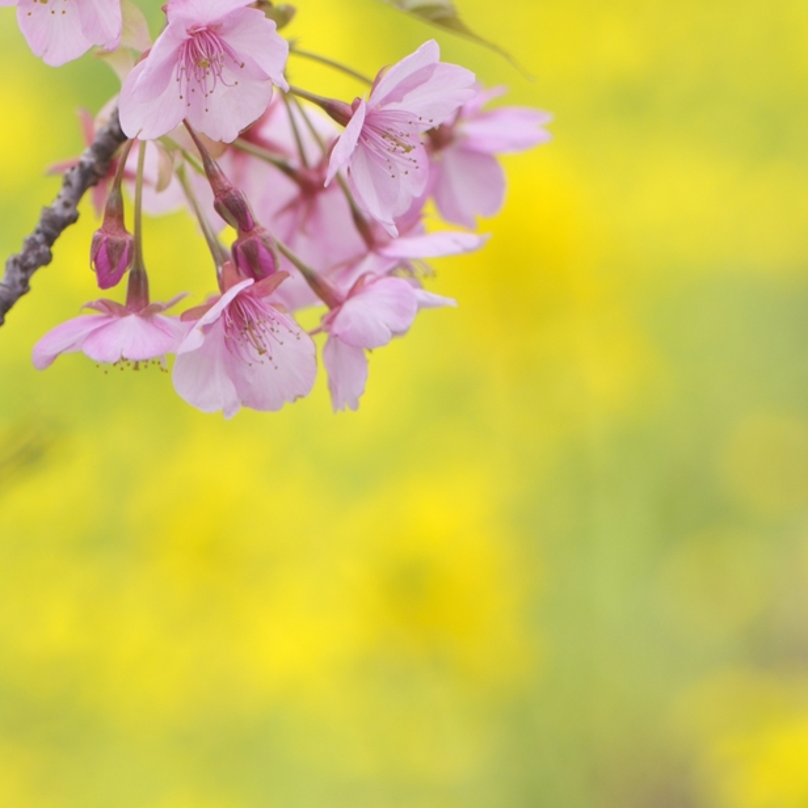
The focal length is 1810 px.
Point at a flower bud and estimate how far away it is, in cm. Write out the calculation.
Location: (112, 244)
Endpoints: (105, 290), (117, 188)
Size in pixels = √((117 − 105)² + (290 − 188)²) = 103 px
Physical size ≈ 1.9 cm
Depth = focal length × physical size / size in pixels = 1810 × 1.9 / 103 = 33.4 cm
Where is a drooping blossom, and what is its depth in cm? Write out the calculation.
Location: (399, 131)
Endpoints: (361, 205), (437, 43)
Size in pixels = √((437 − 361)² + (205 − 43)²) = 179 px
Physical size ≈ 3.3 cm
Depth = focal length × physical size / size in pixels = 1810 × 3.3 / 179 = 33.4 cm
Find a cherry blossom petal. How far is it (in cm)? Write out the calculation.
Location: (152, 92)
Endpoints: (142, 139), (169, 33)
Size in pixels = √((169 − 142)² + (139 − 33)²) = 109 px
Physical size ≈ 1.9 cm
Depth = focal length × physical size / size in pixels = 1810 × 1.9 / 109 = 31.6 cm
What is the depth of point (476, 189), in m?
0.402
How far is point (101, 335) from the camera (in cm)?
33.3
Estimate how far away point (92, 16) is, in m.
0.321
